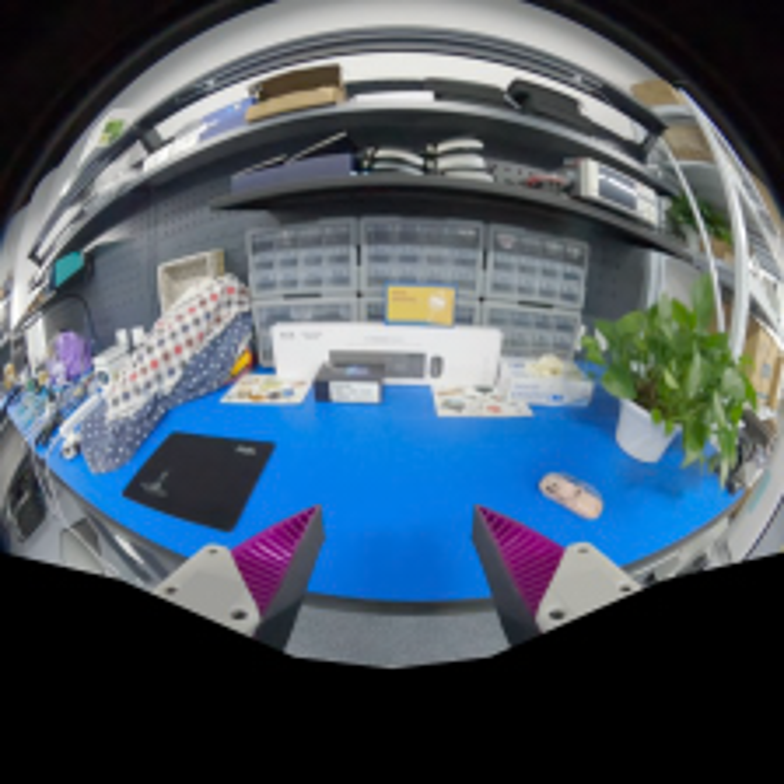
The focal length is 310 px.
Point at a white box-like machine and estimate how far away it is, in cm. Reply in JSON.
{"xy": [411, 355], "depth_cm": 69.1}
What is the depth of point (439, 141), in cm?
49.4
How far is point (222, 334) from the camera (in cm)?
68.2
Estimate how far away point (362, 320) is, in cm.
72.1
